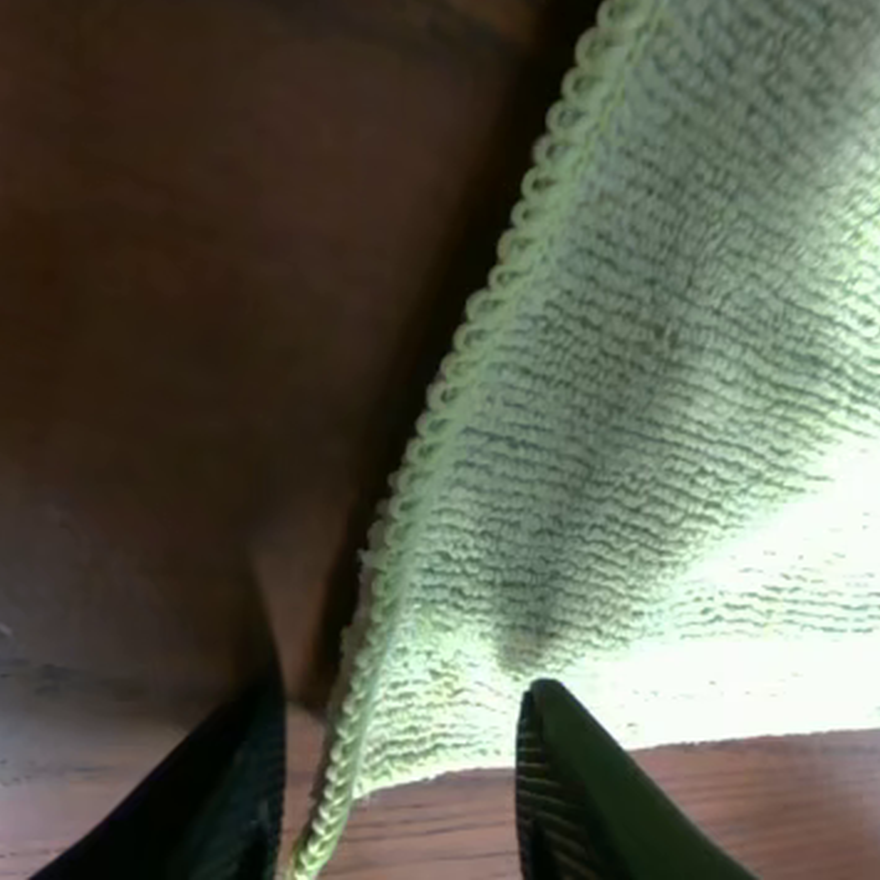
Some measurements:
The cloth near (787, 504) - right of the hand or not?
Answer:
yes
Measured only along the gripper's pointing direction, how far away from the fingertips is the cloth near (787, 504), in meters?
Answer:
around 0.027 m
